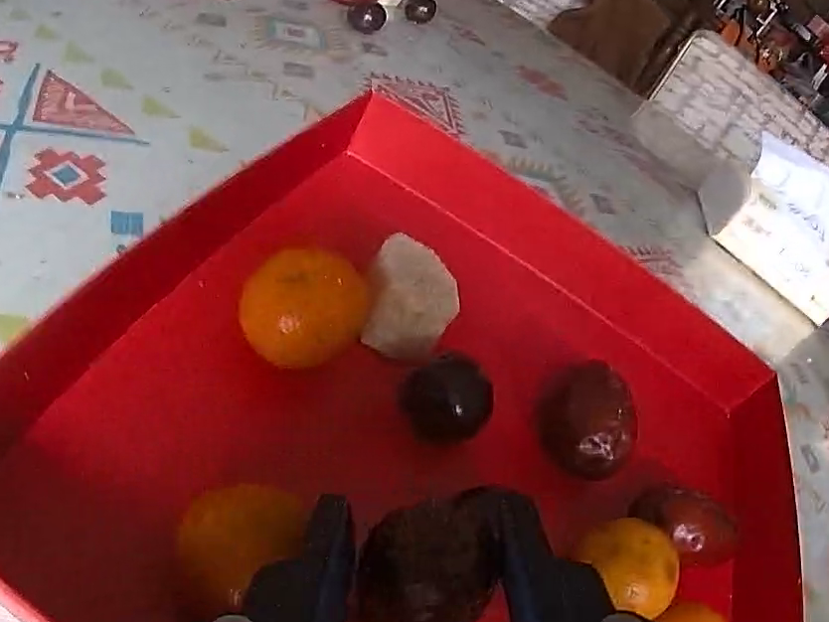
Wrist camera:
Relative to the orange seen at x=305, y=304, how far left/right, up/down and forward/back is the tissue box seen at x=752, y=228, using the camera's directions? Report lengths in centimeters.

right by 28.5 cm / up by 8.4 cm / forward by 25.7 cm

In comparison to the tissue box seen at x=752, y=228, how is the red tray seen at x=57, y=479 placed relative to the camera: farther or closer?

closer

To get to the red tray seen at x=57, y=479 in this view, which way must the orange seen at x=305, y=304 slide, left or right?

left

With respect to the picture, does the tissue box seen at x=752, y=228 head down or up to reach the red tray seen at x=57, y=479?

down

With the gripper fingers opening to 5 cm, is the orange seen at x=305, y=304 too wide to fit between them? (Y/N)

N

